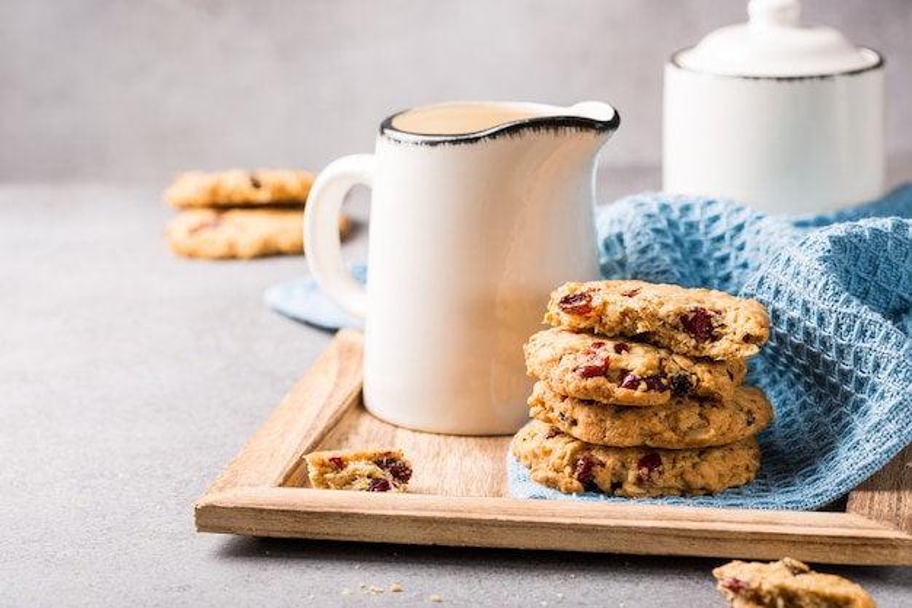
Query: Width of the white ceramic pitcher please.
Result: A gripper closing on the white ceramic pitcher needs an opening of about 9.5cm.
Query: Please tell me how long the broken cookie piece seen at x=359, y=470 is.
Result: The maximum extent of the broken cookie piece seen at x=359, y=470 is roughly 3.1cm.
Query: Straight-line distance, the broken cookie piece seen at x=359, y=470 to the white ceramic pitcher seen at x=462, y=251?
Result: Measured point to point, the broken cookie piece seen at x=359, y=470 and the white ceramic pitcher seen at x=462, y=251 are 8.4cm apart.
